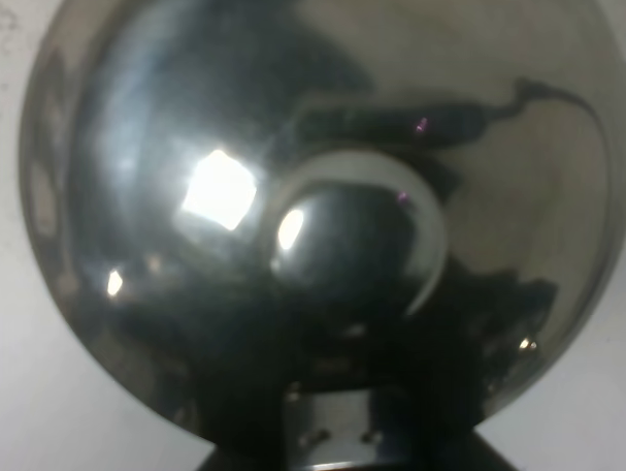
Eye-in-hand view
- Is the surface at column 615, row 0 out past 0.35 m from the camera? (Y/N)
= N.
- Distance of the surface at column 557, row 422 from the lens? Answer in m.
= 0.228
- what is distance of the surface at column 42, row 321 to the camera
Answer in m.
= 0.211
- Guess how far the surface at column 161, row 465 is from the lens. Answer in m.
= 0.220
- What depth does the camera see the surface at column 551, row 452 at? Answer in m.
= 0.230
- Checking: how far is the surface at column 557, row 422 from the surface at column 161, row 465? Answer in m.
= 0.141
